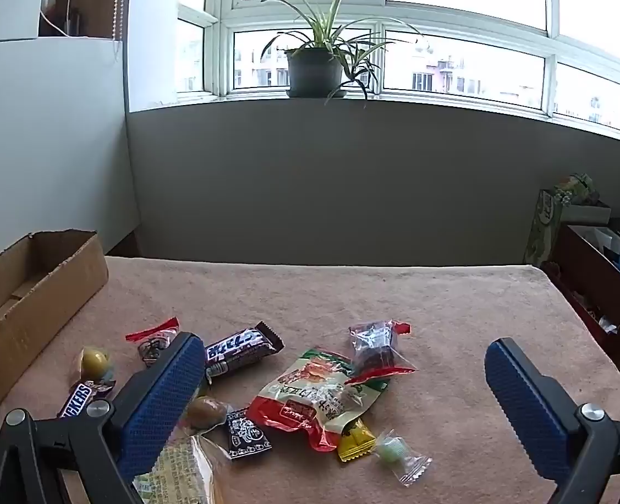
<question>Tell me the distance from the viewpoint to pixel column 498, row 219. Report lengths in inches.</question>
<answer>It's roughly 30.9 inches from the lens.</answer>
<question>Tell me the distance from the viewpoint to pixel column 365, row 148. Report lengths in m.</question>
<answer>0.742 metres, roughly.</answer>
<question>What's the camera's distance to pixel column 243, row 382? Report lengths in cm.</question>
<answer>That's 25.5 centimetres.</answer>
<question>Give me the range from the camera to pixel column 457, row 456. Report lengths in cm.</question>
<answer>That's 17.9 centimetres.</answer>
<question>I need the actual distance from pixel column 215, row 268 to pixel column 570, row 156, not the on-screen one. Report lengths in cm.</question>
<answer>Just about 89.0 centimetres.</answer>
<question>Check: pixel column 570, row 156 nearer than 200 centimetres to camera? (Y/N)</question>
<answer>Y</answer>
